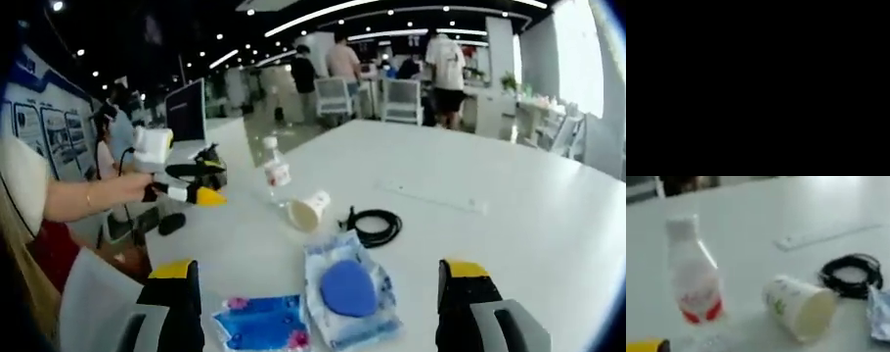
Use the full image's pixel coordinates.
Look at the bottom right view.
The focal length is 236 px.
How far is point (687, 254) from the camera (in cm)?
20.5
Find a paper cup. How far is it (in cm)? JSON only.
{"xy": [799, 307], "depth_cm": 25.7}
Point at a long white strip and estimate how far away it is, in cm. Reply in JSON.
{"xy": [826, 236], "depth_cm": 53.0}
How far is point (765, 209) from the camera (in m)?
0.699
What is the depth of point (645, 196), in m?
1.992
